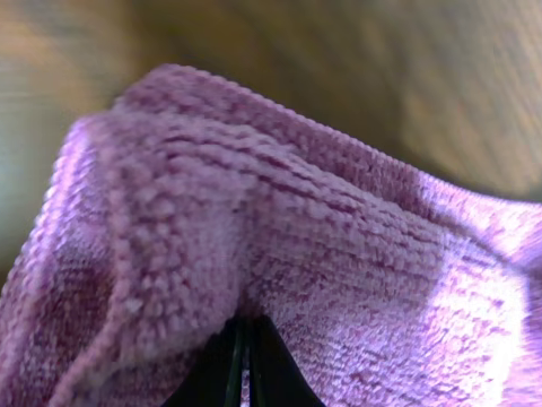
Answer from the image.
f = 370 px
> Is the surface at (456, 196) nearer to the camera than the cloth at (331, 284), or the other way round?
The cloth at (331, 284), it seems.
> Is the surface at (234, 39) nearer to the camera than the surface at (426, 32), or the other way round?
The surface at (234, 39), it seems.
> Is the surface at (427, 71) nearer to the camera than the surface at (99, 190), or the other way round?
The surface at (99, 190), it seems.
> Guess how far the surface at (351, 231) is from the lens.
10.2 centimetres.
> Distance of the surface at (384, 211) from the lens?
Looks like 11.1 centimetres.
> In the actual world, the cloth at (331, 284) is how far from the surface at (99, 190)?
About 6.6 centimetres.
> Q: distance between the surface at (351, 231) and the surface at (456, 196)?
I get 4.8 centimetres.
